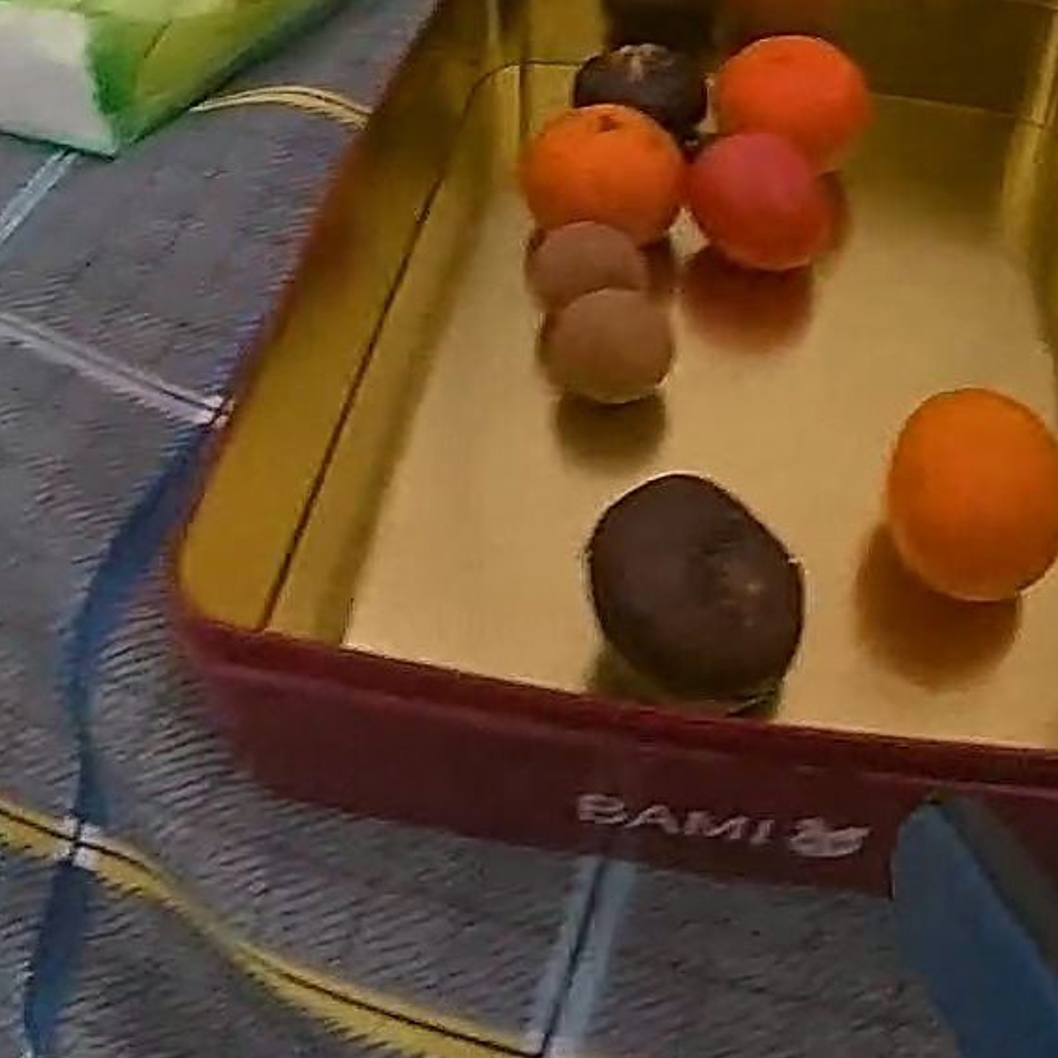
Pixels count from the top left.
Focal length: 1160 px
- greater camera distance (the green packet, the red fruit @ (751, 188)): The green packet
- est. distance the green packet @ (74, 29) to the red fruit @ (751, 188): 19 cm
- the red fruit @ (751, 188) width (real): 4 cm
